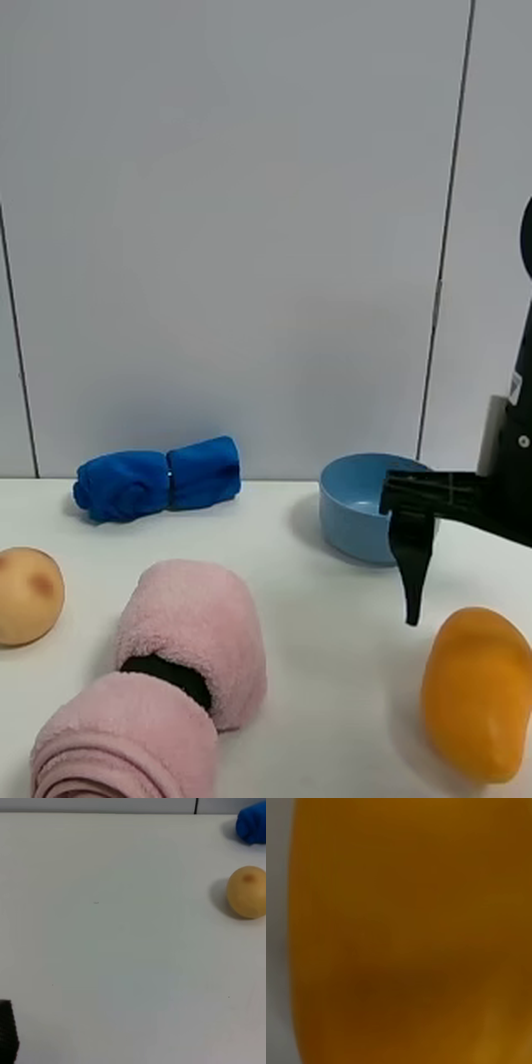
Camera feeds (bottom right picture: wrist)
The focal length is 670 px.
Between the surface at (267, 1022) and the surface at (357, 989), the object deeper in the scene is the surface at (267, 1022).
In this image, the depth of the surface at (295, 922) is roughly 6.3 inches.
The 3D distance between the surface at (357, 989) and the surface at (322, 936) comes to 0.6 inches.
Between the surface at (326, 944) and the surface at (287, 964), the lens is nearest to the surface at (326, 944).
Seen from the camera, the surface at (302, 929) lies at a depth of 6.2 inches.
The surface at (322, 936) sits 6.1 inches from the camera.
